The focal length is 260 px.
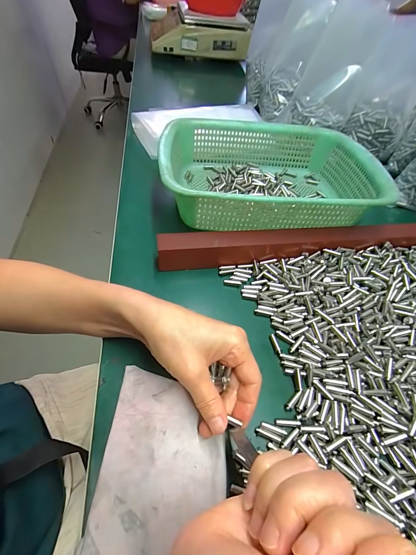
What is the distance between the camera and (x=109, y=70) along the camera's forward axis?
1.85m

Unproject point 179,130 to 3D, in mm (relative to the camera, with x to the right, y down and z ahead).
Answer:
(-44, -230, 400)

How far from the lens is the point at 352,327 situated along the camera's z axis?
271mm

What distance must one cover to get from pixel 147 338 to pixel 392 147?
566mm

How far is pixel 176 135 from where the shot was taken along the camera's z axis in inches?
15.56

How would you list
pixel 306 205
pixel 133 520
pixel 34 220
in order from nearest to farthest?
pixel 133 520
pixel 306 205
pixel 34 220

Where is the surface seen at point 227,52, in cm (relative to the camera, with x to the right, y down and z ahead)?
(6.3, -74.6, 84.8)

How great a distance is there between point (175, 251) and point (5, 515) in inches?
11.50

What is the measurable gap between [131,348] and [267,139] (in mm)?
400

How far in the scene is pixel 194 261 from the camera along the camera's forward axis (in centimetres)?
30.4

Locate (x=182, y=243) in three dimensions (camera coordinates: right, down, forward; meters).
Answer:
(-0.029, -0.039, 0.289)

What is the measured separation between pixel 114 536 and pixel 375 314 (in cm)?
29.7

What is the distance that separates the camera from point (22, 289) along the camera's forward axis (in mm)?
241

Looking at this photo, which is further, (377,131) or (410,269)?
(377,131)

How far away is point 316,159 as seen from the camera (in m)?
0.45

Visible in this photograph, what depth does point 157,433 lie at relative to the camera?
0.20m

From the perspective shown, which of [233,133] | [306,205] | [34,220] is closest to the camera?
[306,205]

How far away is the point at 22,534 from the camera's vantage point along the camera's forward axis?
0.24 metres

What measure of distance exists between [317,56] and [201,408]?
553 millimetres

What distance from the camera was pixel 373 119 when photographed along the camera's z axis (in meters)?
0.46

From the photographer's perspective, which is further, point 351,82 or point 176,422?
point 351,82

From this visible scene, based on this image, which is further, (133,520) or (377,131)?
(377,131)

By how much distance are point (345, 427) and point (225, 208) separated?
0.25m
